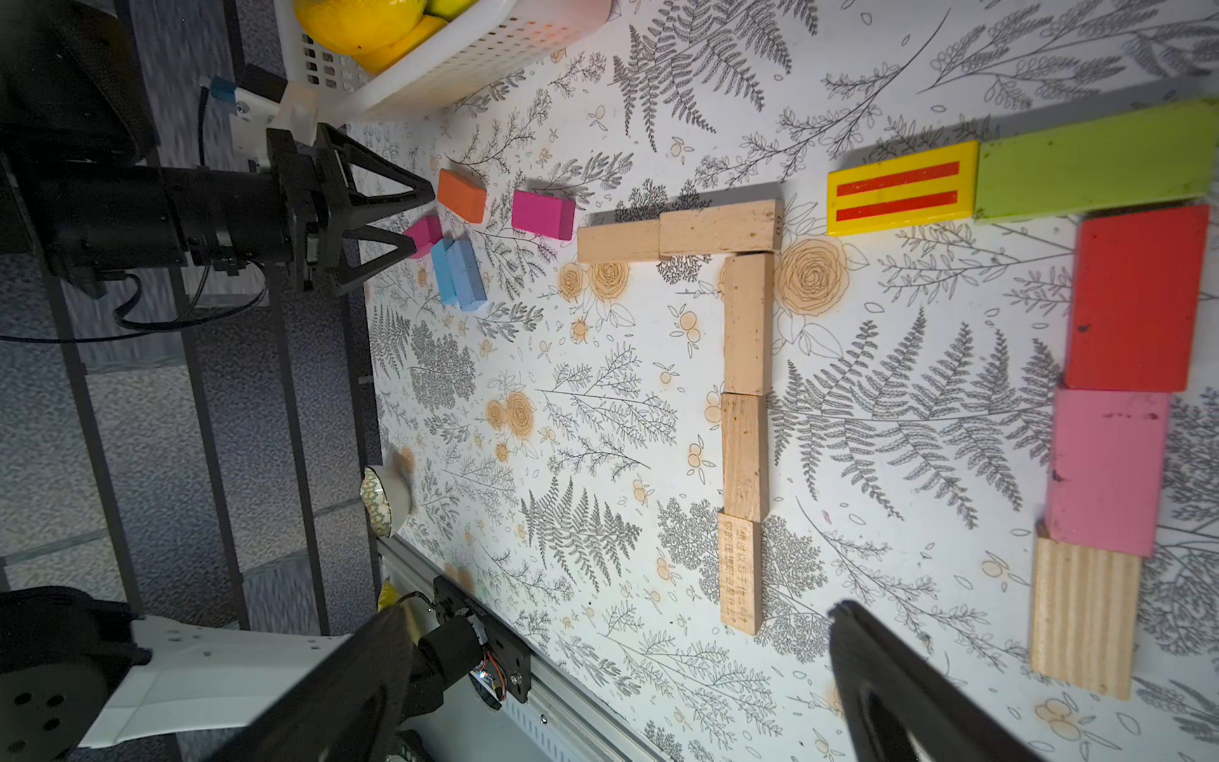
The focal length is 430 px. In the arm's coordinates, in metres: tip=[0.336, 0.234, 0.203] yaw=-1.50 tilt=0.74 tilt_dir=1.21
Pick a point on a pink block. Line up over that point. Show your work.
Pink block: pixel (1111, 427)
Spot straight below the gripper: (838, 432)
Error right in the picture ≈ 0.098 m
Error up in the picture ≈ 0.023 m
Picture right, in the arm's axes = (cos(yaw), sin(yaw)) = (cos(-1.50), sin(-1.50)) = (0.071, -0.997)
Picture up, in the arm's axes = (-sin(yaw), cos(yaw)) = (0.997, 0.071)
Move = error right × picture right + error up × picture up = 0.098 × (0.071, -0.997) + 0.023 × (0.997, 0.071) = (0.030, -0.096) m
Target = tip + move = (0.336, 0.234) + (0.030, -0.096) = (0.366, 0.138) m
Distance to move = √(0.030² + (-0.096)²) = 0.101 m
Lined up before the move (within 0.02 m)? 0.101 ≥ 0.02, so no
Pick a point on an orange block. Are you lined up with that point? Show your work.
Orange block: pixel (459, 194)
Spot straight below the gripper: (838, 432)
Error right in the picture ≈ -0.343 m
Error up in the picture ≈ 0.161 m
Picture right, in the arm's axes = (cos(yaw), sin(yaw)) = (cos(-1.50), sin(-1.50)) = (0.071, -0.997)
Picture up, in the arm's axes = (-sin(yaw), cos(yaw)) = (0.997, 0.071)
Move = error right × picture right + error up × picture up = -0.343 × (0.071, -0.997) + 0.161 × (0.997, 0.071) = (0.136, 0.353) m
Target = tip + move = (0.336, 0.234) + (0.136, 0.353) = (0.472, 0.587) m
Distance to move = √(0.136² + 0.353²) = 0.378 m
Lined up (within 0.02 m)? 0.378 ≥ 0.02, so no
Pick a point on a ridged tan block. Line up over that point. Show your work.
Ridged tan block: pixel (1085, 580)
Spot straight below the gripper: (838, 432)
Error right in the picture ≈ 0.100 m
Error up in the picture ≈ -0.039 m
Picture right, in the arm's axes = (cos(yaw), sin(yaw)) = (cos(-1.50), sin(-1.50)) = (0.071, -0.997)
Picture up, in the arm's axes = (-sin(yaw), cos(yaw)) = (0.997, 0.071)
Move = error right × picture right + error up × picture up = 0.100 × (0.071, -0.997) + (-0.039) × (0.997, 0.071) = (-0.032, -0.102) m
Target = tip + move = (0.336, 0.234) + (-0.032, -0.102) = (0.304, 0.132) m
Distance to move = √((-0.032)² + (-0.102)²) = 0.107 m
Lined up before the move (within 0.02 m)? 0.107 ≥ 0.02, so no
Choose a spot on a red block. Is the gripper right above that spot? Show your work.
Red block: pixel (1111, 340)
Spot straight below the gripper: (838, 432)
Error right in the picture ≈ 0.093 m
Error up in the picture ≈ 0.055 m
Picture right, in the arm's axes = (cos(yaw), sin(yaw)) = (cos(-1.50), sin(-1.50)) = (0.071, -0.997)
Picture up, in the arm's axes = (-sin(yaw), cos(yaw)) = (0.997, 0.071)
Move = error right × picture right + error up × picture up = 0.093 × (0.071, -0.997) + 0.055 × (0.997, 0.071) = (0.061, -0.089) m
Target = tip + move = (0.336, 0.234) + (0.061, -0.089) = (0.397, 0.145) m
Distance to move = √(0.061² + (-0.089)²) = 0.108 m
Lined up (within 0.02 m)? 0.108 ≥ 0.02, so no
